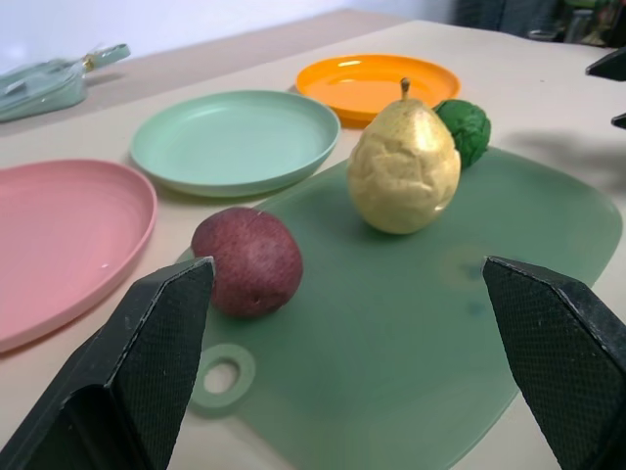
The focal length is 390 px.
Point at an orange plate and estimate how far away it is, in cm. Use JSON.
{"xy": [357, 85], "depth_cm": 49.5}
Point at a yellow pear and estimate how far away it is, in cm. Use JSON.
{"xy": [405, 162], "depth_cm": 22.1}
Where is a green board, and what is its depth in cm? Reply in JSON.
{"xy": [379, 372], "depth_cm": 18.7}
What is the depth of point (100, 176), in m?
0.316
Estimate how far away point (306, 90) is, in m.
0.469
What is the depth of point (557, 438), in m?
0.072
